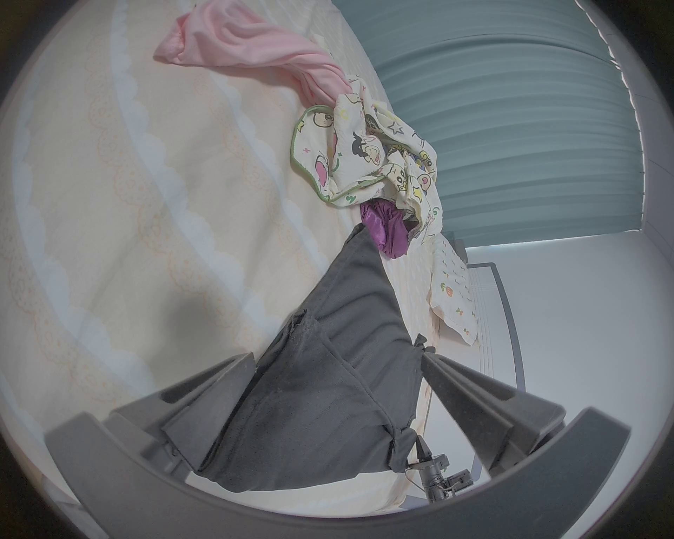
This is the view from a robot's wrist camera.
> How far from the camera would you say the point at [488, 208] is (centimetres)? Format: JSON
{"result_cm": 119}
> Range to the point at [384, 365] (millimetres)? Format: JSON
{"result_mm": 276}
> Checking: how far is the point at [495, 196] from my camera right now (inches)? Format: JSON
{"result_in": 43}
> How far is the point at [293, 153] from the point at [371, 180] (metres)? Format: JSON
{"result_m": 0.10}
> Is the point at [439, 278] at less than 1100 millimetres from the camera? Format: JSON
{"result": true}
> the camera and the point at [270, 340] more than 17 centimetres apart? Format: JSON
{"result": false}
